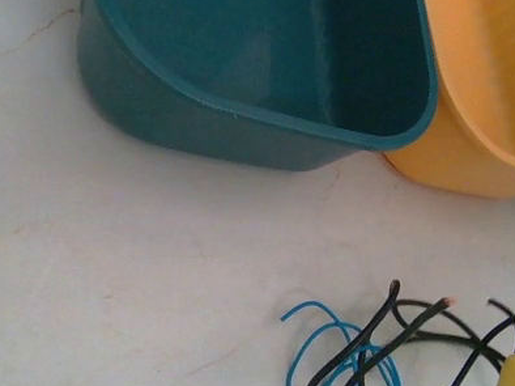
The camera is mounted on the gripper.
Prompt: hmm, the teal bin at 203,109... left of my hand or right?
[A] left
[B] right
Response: A

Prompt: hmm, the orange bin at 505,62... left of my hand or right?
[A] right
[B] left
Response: A

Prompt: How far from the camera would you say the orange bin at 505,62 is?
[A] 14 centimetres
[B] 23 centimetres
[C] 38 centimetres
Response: C

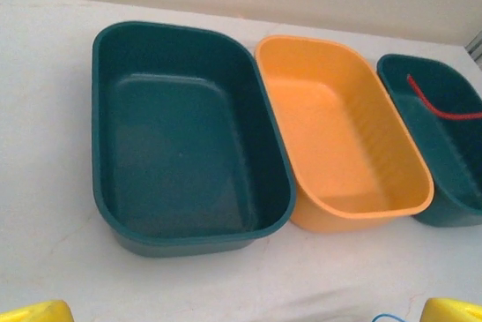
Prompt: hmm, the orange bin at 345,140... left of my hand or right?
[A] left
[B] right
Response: B

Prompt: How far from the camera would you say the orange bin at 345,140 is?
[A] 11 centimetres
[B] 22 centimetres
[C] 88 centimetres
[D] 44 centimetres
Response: D

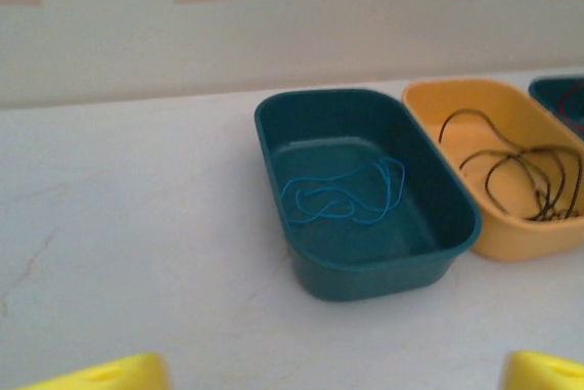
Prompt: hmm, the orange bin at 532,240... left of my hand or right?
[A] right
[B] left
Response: A

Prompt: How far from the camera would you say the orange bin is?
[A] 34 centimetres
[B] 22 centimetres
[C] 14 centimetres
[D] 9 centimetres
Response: A

